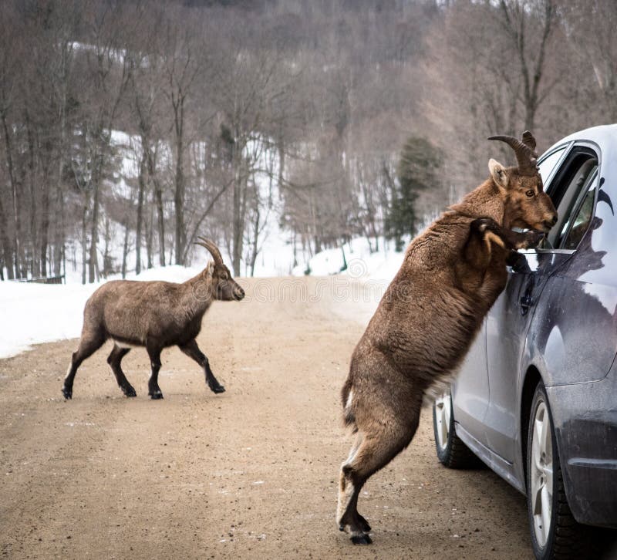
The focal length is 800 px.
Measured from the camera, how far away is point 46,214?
5003 centimetres

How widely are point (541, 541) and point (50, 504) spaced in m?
3.39

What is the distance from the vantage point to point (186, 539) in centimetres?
480

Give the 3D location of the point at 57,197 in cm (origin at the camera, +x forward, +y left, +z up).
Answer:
(5134, 1615, 533)

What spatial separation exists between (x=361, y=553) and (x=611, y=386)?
2.00 meters

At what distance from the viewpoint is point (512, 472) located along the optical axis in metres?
4.55

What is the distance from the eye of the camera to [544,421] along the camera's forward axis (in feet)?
12.8

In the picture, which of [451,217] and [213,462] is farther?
[213,462]

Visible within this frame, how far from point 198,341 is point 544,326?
1204cm

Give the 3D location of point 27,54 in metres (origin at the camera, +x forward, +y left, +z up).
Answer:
(42.81, 15.08, 12.10)

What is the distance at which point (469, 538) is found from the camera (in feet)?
15.5

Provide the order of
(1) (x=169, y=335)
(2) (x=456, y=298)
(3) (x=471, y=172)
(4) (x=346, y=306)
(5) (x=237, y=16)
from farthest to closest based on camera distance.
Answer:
(5) (x=237, y=16) > (3) (x=471, y=172) > (4) (x=346, y=306) > (1) (x=169, y=335) > (2) (x=456, y=298)

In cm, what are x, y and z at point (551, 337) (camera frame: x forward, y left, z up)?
(374, -114, -27)

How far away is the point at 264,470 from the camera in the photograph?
6.49 m

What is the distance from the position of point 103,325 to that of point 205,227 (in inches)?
2621

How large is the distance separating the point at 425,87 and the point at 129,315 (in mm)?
49642

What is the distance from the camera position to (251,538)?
480cm

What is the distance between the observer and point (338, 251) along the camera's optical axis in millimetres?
76625

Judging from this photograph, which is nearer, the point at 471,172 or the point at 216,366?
the point at 216,366

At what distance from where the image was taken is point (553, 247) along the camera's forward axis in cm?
496

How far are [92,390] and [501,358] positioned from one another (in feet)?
23.8

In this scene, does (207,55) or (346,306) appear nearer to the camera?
(346,306)

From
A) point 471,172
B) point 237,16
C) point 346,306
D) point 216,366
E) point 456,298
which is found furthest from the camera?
point 237,16
